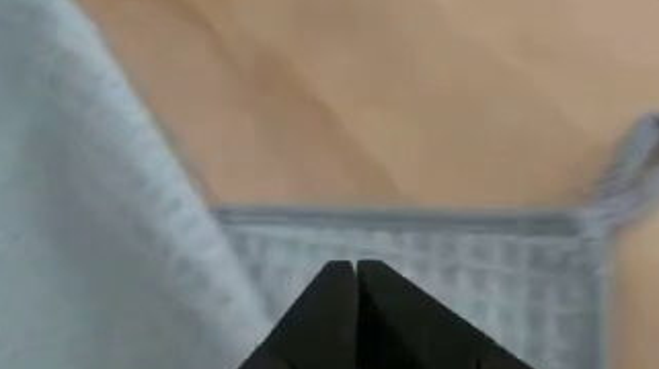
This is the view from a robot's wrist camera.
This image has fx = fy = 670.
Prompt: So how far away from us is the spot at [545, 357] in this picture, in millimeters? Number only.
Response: 143

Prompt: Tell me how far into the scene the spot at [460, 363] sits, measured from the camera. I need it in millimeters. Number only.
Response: 71

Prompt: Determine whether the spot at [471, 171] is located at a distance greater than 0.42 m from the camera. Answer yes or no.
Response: No

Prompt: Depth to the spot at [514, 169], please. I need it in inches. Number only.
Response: 6.6

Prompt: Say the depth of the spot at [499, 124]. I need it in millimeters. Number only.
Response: 175

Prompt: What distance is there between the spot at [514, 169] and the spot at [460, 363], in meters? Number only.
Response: 0.104

